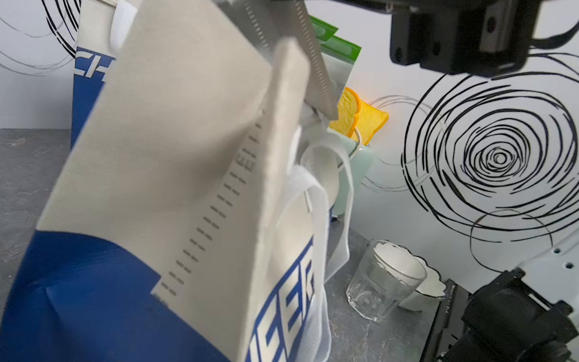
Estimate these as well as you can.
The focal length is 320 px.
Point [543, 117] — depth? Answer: 25.5 inches
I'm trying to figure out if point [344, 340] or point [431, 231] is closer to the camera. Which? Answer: Point [344, 340]
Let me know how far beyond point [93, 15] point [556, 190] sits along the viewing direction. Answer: 10.4 inches
